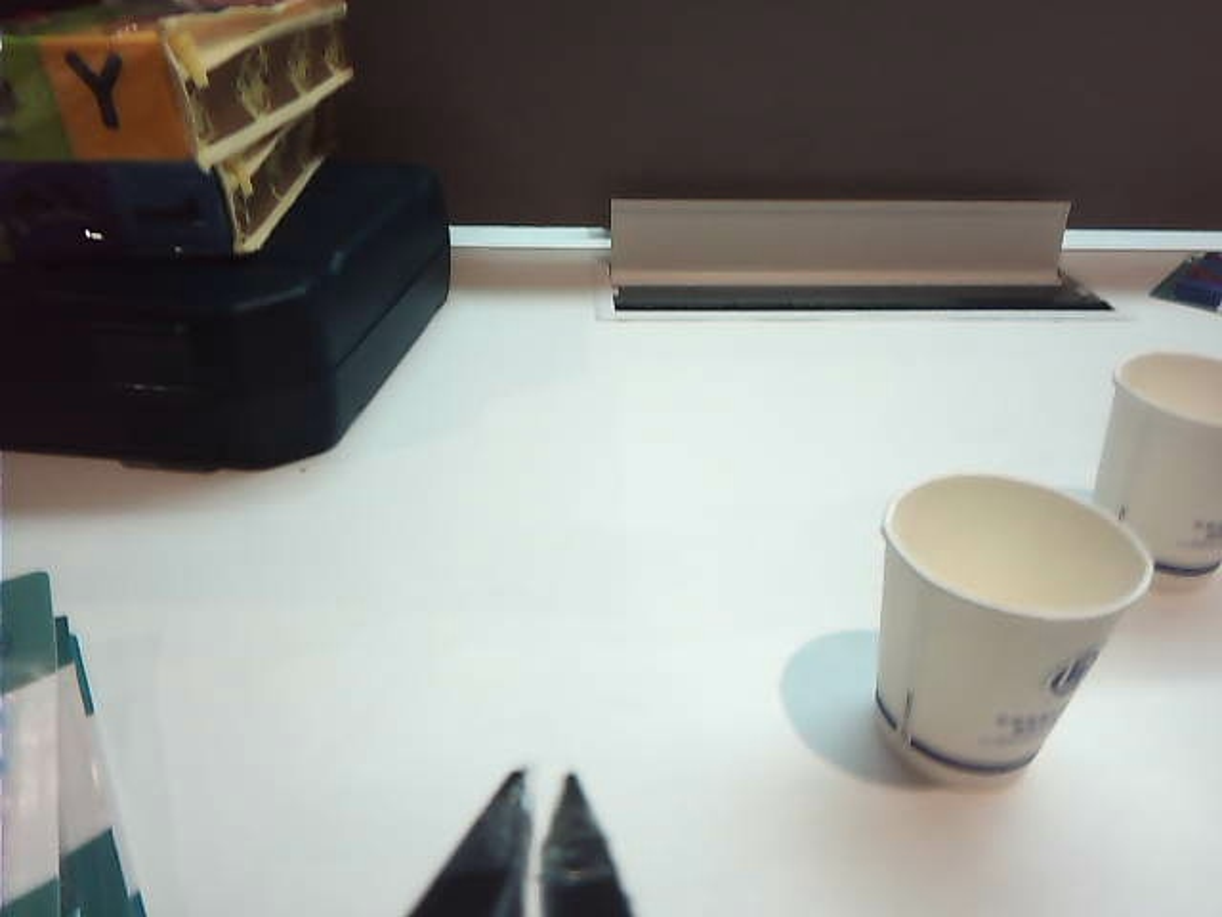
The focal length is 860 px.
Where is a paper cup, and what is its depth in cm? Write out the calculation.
Location: (1012, 577)
Endpoints: (888, 740), (1056, 492)
Apparent size = sqrt((1056 - 888)^2 + (740 - 492)^2) = 300 px
Actual size ≈ 10.0 cm
Distance = focal length * actual size / apparent size = 860 * 10.0 / 300 = 28.7 cm
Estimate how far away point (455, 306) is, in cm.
63.2
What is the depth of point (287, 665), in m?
0.328
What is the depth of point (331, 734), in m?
0.300
